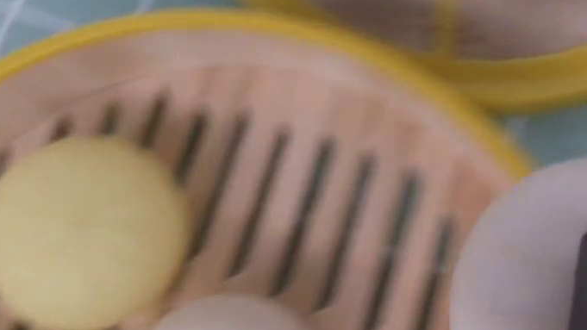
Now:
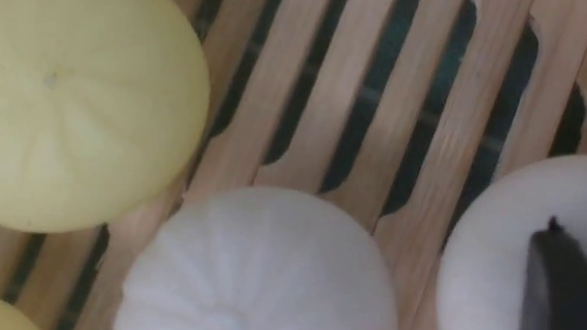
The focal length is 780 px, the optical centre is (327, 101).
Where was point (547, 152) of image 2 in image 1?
[429, 259]
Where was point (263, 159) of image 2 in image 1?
[228, 273]
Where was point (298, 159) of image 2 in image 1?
[251, 272]
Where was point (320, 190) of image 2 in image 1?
[267, 294]
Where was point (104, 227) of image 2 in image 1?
[115, 326]
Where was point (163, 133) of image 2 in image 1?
[153, 260]
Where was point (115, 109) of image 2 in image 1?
[121, 246]
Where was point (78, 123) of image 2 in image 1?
[95, 257]
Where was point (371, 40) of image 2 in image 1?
[300, 182]
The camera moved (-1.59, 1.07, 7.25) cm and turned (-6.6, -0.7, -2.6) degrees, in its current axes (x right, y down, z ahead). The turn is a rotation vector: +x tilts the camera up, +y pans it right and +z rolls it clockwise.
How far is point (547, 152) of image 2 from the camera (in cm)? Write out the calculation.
Match in image 1: (429, 259)
Lens distortion: small
Corrected for the turn = (429, 259) rotated by (6.6, 0.7, 2.6) degrees = (432, 172)
Parallax in x = 432 - 547 = -115 px
Pixels from centre = 432 - 327 = 105 px
Depth = (focal length · move right - pixels from centre · move ahead) / parallax = (780 · (-1.59) - 105 · 7.25) / (-115) = (-1240.2 - 761.25) / (-115) = -2001.45 / (-115) = 17.4 cm
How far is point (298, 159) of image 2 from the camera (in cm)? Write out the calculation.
Match in image 1: (251, 272)
Lens distortion: small
Corrected for the turn = (251, 272) rotated by (6.6, 0.7, 2.6) degrees = (256, 176)
Parallax in x = 256 - 298 = -42 px
Pixels from centre = 256 - 327 = -71 px
Depth = (focal length · move right - pixels from centre · move ahead) / parallax = (780 · (-1.59) - (-71) · 7.25) / (-42) = (-1240.2 - (-514.75)) / (-42) = -725.45 / (-42) = 17.3 cm
